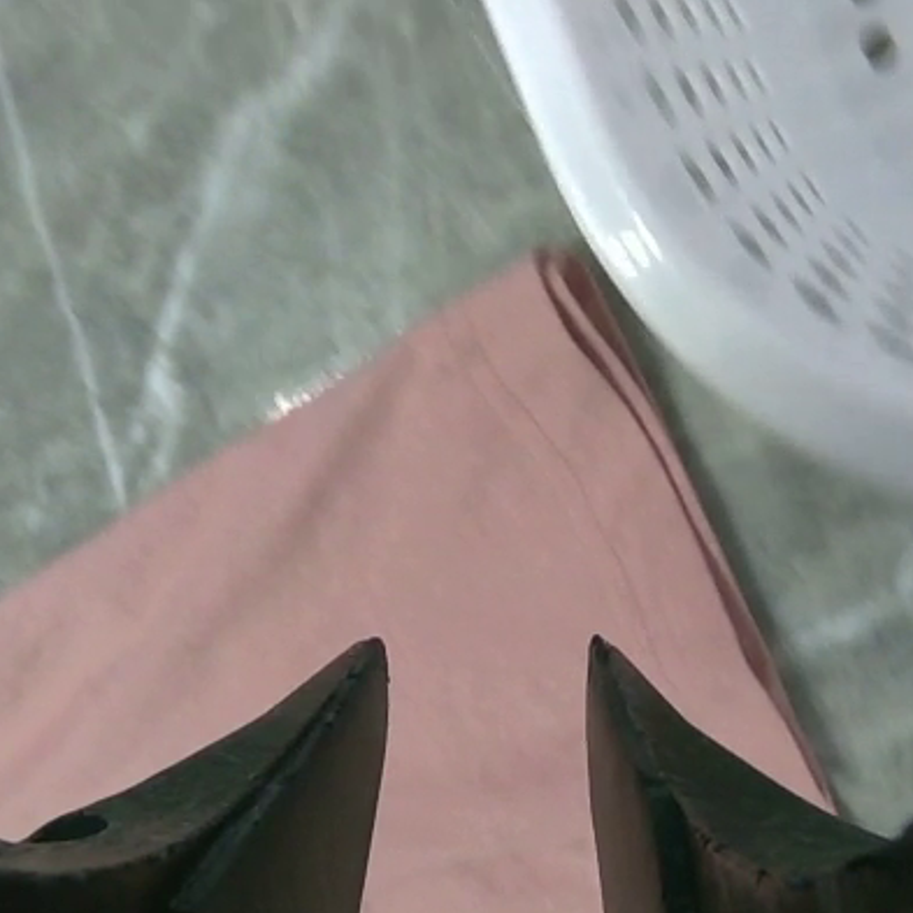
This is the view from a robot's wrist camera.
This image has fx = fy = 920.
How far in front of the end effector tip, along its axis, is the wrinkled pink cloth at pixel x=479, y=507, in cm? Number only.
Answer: 7.5
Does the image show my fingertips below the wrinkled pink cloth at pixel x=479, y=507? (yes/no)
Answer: Yes
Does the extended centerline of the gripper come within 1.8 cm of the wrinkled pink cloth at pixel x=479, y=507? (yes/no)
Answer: No
